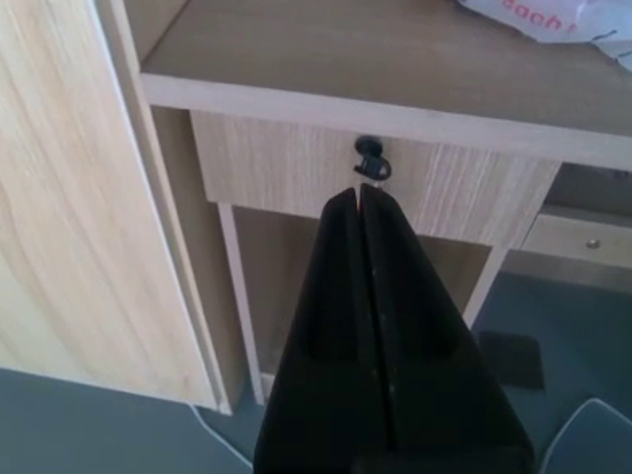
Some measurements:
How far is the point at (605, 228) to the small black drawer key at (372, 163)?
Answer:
211 mm
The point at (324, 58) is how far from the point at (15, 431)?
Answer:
993 mm
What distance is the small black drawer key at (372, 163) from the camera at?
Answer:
406 mm
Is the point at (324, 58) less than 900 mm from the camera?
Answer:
Yes
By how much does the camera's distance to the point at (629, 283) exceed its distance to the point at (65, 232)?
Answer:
618 mm
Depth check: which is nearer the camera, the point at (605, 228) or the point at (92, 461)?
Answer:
The point at (605, 228)
